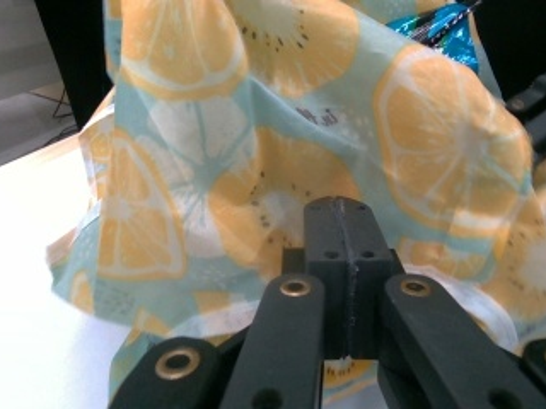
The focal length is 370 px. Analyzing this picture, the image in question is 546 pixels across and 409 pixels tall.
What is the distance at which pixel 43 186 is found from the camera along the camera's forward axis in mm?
371

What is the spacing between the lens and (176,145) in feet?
0.347

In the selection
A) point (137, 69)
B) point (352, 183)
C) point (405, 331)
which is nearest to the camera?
point (405, 331)

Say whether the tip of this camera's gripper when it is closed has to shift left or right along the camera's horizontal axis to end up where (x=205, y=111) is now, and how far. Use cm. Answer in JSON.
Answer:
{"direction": "left", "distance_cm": 3.6}

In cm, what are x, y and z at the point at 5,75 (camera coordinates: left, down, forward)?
(98.6, -47.8, 143.8)

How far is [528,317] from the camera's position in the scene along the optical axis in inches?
4.24

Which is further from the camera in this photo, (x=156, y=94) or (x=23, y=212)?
(x=23, y=212)

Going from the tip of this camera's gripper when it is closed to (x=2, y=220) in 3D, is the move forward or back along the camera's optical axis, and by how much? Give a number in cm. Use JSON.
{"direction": "forward", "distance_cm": 21.8}

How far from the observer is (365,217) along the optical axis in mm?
99

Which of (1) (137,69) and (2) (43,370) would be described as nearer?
(1) (137,69)

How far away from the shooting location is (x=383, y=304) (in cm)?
7.4

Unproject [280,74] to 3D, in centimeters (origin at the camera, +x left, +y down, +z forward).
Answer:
(-0.3, -4.0, 11.3)

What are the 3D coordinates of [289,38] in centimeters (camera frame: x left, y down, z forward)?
(-0.5, -4.9, 10.8)

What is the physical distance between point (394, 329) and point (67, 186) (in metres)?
0.381

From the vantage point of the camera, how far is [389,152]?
115mm

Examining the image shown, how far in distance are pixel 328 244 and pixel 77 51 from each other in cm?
136.7

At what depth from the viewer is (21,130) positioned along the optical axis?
172.8 centimetres

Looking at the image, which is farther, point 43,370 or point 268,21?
point 43,370

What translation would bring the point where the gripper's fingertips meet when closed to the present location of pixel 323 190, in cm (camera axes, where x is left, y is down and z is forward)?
(0.1, -1.2, 1.1)

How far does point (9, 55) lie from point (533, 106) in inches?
68.35

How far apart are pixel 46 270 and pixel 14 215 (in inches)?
3.14

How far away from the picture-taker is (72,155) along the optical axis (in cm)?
41.7

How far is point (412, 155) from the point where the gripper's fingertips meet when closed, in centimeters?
3.4

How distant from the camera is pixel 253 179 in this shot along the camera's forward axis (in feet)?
0.379

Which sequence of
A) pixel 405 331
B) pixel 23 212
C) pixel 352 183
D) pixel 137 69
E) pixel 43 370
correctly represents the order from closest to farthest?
pixel 405 331 < pixel 137 69 < pixel 352 183 < pixel 43 370 < pixel 23 212

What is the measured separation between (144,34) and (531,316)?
13.8cm
